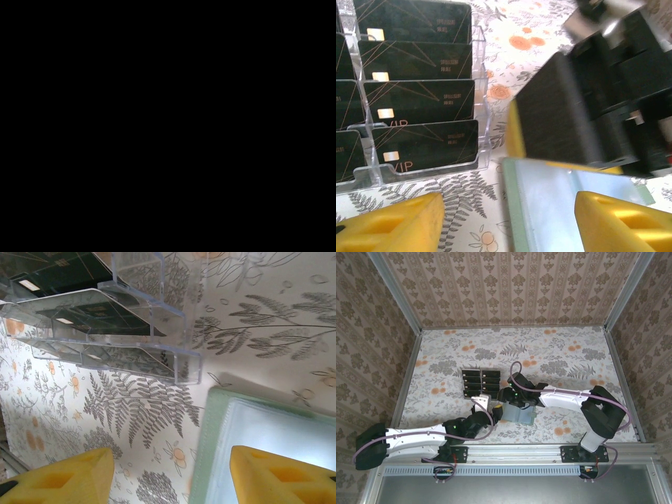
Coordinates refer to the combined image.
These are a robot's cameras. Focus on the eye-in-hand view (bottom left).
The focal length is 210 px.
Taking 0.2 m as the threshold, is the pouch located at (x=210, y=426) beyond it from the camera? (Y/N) N
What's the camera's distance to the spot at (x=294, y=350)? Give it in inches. 4.3 in
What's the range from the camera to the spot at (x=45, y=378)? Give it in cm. 29.4 cm
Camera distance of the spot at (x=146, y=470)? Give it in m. 0.199 m
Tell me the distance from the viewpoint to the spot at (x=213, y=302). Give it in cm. 13.1 cm
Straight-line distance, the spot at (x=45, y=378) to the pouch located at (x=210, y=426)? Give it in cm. 25.7 cm
